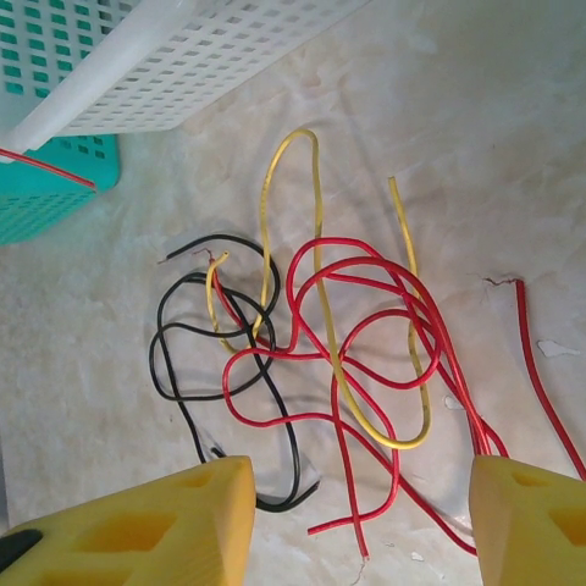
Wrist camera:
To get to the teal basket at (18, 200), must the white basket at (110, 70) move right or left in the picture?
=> Left.
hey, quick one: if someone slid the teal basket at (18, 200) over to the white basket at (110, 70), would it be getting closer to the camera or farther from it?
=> Closer.
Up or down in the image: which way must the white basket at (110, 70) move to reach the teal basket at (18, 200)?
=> Down.
